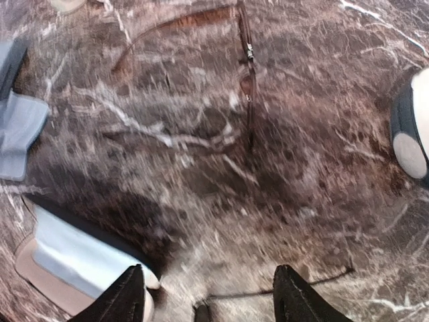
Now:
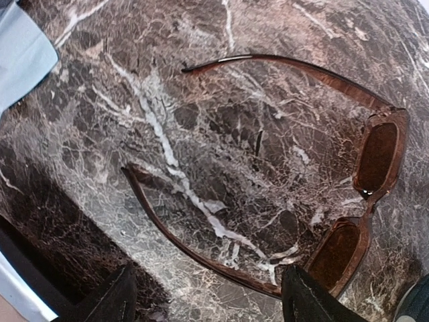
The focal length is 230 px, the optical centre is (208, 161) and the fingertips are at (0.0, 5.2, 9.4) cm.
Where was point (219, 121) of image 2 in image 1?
[140, 83]
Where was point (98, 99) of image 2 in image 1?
[76, 109]
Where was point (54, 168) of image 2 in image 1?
[65, 160]
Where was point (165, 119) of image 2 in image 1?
[113, 98]
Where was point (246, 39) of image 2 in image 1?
[139, 37]
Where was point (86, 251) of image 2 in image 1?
[96, 202]
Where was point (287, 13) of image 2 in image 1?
[158, 10]
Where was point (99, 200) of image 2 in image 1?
[94, 162]
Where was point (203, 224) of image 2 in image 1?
[156, 143]
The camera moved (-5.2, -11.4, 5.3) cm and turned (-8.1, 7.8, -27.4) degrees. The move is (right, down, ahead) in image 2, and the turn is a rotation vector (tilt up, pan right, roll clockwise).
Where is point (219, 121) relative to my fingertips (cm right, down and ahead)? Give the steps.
Same point in image 1: (140, 83)
Lens distortion: too large to triangulate
Depth: about 14.5 cm
Right of the camera = (x - centre x) * depth / focal length = (219 - 208) * 14.5 / 230 = 0.7 cm
Down from the camera = (y - centre y) * depth / focal length = (121 - 161) * 14.5 / 230 = -2.5 cm
From the fingertips = (right, down, depth) - fingertips = (0.7, -2.5, 14.5) - (0.0, 5.2, 9.4) = (0.7, -7.7, 5.1) cm
Would closing now pinch that exact spot? no
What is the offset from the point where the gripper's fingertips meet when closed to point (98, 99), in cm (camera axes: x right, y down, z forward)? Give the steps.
Same point in image 1: (76, 109)
Lens distortion: too large to triangulate
Depth: about 13.9 cm
Right of the camera: about -7.3 cm
Down from the camera: about -4.2 cm
From the fingertips = (right, down, depth) - fingertips = (-7.3, -4.2, 13.9) - (0.0, 5.2, 9.4) = (-7.3, -9.4, 4.5) cm
Would closing now pinch that exact spot? no
